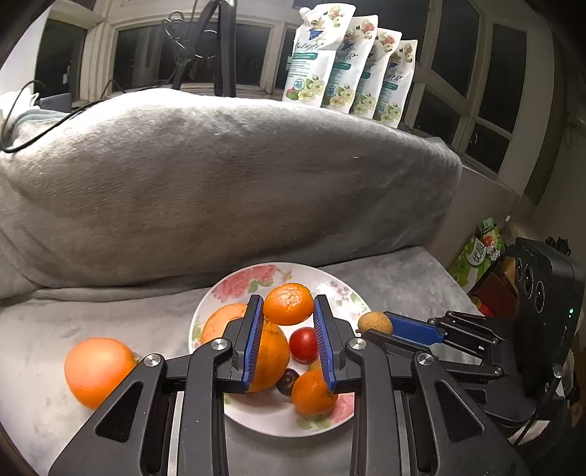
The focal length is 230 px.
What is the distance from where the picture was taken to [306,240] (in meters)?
0.27

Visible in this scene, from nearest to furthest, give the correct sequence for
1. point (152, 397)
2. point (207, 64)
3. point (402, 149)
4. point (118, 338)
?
point (152, 397), point (118, 338), point (402, 149), point (207, 64)

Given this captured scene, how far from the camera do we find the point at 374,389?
0.05 metres

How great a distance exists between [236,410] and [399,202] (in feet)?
1.01

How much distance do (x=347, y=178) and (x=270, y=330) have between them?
16.6 centimetres

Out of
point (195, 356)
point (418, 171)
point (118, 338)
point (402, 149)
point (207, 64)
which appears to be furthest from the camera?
point (207, 64)

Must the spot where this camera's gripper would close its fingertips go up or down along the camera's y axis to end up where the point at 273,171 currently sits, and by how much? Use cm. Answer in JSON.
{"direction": "up", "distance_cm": 9.6}

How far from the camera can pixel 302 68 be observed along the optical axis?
0.974 feet

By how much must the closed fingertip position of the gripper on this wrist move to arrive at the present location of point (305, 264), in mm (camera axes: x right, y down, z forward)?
(21, -8, 160)

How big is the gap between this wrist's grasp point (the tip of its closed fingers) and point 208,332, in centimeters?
6.5

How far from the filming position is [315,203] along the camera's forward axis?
228 millimetres

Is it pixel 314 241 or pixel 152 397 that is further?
pixel 314 241

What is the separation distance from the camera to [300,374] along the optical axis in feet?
0.60

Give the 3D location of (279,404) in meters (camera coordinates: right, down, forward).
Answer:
(-0.008, 0.132, 0.150)

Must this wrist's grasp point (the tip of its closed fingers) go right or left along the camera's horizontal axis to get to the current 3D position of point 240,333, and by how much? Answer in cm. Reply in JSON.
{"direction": "left", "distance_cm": 2.0}

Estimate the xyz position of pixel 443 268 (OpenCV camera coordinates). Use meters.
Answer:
(0.282, 0.047, 0.340)

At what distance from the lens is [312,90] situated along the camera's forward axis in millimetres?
315

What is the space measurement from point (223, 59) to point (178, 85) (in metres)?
0.07

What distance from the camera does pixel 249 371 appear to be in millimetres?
72

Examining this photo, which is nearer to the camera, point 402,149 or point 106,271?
point 106,271

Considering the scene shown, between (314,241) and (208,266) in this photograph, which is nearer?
(208,266)

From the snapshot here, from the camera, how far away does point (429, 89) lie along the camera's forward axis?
0.95 metres

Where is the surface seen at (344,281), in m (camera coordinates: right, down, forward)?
(0.073, 0.050, 0.289)

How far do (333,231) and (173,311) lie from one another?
0.686 ft

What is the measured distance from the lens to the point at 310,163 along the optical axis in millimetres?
197

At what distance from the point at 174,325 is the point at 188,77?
0.93 meters

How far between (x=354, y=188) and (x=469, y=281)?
0.64 m
